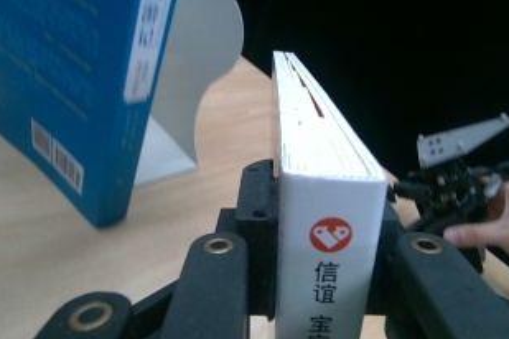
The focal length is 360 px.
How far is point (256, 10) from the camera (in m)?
1.528
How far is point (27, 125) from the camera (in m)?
0.285
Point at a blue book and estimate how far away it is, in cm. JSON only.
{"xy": [65, 30], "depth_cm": 21.6}
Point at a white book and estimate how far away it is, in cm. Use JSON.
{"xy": [331, 175], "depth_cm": 6.6}
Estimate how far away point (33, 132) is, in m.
0.284
